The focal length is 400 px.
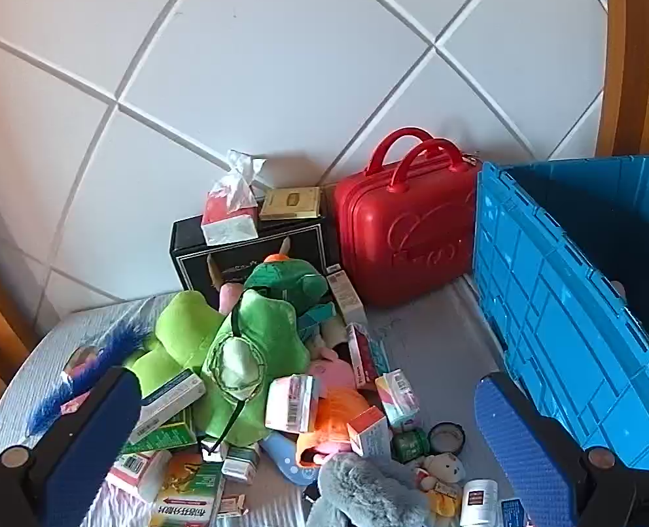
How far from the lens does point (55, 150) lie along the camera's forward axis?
0.630 meters

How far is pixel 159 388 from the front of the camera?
513mm

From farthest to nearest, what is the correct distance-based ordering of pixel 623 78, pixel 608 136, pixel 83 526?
pixel 608 136
pixel 623 78
pixel 83 526

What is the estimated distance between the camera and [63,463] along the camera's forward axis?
67mm

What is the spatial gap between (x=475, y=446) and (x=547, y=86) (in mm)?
755

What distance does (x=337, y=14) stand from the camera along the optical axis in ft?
1.972

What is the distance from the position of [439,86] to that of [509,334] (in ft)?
1.609

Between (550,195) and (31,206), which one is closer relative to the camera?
(550,195)

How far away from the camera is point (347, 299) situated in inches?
26.24

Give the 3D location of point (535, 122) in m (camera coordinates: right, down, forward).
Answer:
(0.489, -0.320, 0.792)

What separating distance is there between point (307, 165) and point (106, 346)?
1.616 ft

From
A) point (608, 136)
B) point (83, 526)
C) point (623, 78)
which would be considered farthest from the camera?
point (608, 136)

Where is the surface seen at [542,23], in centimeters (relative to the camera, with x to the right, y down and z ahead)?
(47.3, -50.6, 65.1)

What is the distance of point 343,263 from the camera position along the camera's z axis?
735 mm

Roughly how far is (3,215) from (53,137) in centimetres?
23.8

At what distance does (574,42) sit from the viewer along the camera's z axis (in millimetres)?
683

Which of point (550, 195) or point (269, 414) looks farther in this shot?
point (550, 195)

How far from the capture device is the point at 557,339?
37.6 centimetres

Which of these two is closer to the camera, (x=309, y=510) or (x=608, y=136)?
(x=309, y=510)

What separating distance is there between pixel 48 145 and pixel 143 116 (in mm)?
210

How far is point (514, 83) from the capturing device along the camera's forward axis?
72.9 cm

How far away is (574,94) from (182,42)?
0.861 metres

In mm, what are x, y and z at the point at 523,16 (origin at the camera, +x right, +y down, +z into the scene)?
(417, -505, 639)
